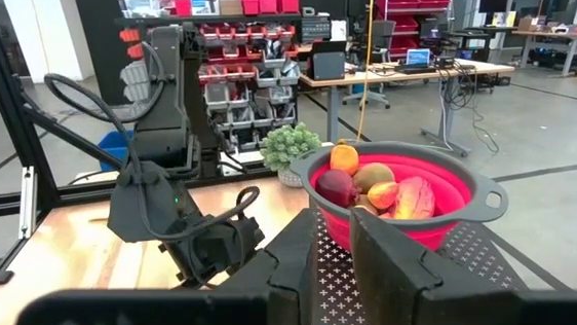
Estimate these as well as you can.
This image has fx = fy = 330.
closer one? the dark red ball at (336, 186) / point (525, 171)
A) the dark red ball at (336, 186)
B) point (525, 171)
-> A)
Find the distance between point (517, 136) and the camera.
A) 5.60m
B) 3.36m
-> B)
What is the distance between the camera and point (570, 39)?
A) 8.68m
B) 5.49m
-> B)
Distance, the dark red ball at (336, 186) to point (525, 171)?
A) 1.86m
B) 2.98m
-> B)
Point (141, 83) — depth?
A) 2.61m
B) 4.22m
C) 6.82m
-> A)
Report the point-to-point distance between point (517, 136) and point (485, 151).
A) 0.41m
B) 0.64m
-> B)
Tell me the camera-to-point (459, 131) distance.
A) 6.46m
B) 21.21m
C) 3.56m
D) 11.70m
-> C)
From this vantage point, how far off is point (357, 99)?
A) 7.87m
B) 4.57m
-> B)
